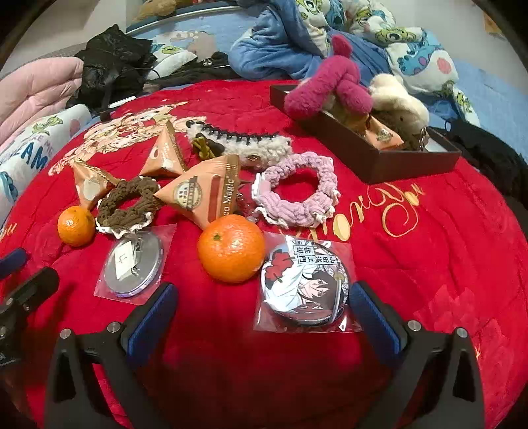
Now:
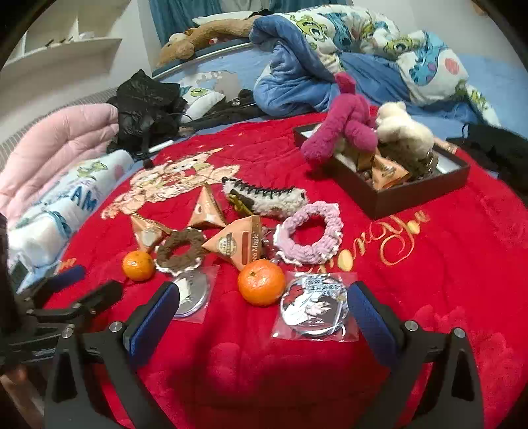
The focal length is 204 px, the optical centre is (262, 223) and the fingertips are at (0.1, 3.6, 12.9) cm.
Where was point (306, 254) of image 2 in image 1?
[296, 213]
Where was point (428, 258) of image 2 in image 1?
[435, 234]
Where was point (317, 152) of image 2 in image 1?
[305, 103]
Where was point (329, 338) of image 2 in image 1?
[331, 329]
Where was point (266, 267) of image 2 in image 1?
[237, 227]
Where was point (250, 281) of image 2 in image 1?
[214, 248]
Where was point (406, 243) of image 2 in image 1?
[410, 214]
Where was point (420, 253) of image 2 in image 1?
[426, 227]
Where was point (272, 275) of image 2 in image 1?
[247, 239]
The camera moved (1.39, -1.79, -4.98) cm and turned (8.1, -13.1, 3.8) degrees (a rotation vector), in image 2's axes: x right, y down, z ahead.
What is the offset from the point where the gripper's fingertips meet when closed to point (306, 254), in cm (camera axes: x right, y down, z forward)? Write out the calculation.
Match in image 1: (296, 213)
Lens distortion: small
With the camera's turn undone = (296, 213) rotated by (-8.1, 13.1, -3.8) degrees = (347, 238)
Disparity in x = 347 - 306 = 41 px
Pixels from centre = 347 - 262 = 85 px
Depth = (focal length * move right - pixels from centre * move ahead) / disparity = (204 * 1.39 - 85 * (-4.98)) / 41 = (283.56 - (-423.3)) / 41 = 706.86 / 41 = 17.2 cm
Right of the camera = (x - centre x) * depth / focal length = (306 - 262) * 17.2 / 204 = 3.7 cm
Down from the camera = (y - centre y) * depth / focal length = (254 - 223) * 17.2 / 204 = 2.6 cm
From the fingertips = (right, down, depth) - fingertips = (3.7, 2.6, 17.2) - (0.1, 3.6, 12.9) = (3.6, -1.0, 4.3) cm
Between the fingers? no
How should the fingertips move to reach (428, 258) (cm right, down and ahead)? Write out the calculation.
Match in image 1: (435, 234)
Lens distortion: too large to triangulate
Depth ~ 13.8 cm
Right of the camera ~ 15.1 cm
Down from the camera ~ 3.1 cm
From the fingertips = (right, down, depth) - fingertips = (15.1, 3.1, 13.8) - (0.1, 3.6, 12.9) = (15.0, -0.5, 0.9) cm
Between the fingers? no
